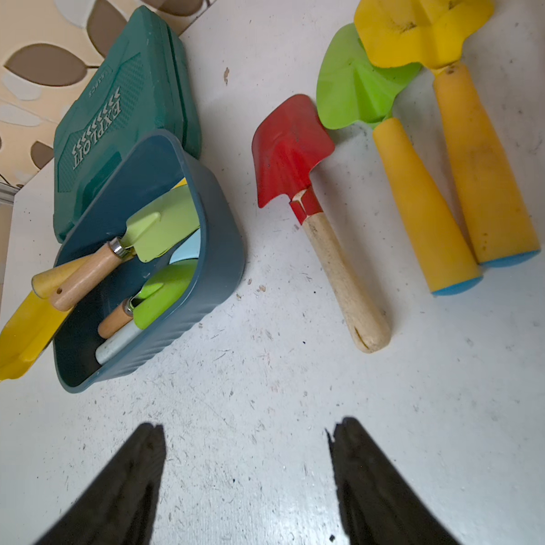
Sliding the yellow shovel seen at <408, 31> straight sideways out of the frame, which way is the longer trip, right or left? -> Left.
If the yellow shovel seen at <408, 31> were pushed straight toward the red shovel seen at <293, 144>, which way would it move from the camera's view, right or left? -> Left.
